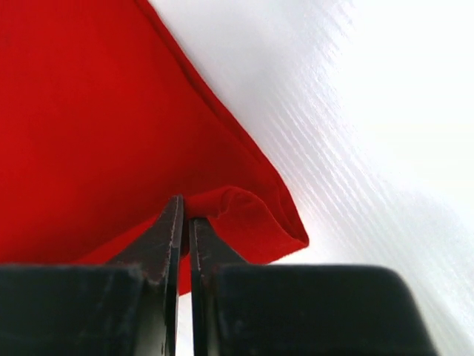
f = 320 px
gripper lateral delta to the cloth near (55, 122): 10.0 cm to the left
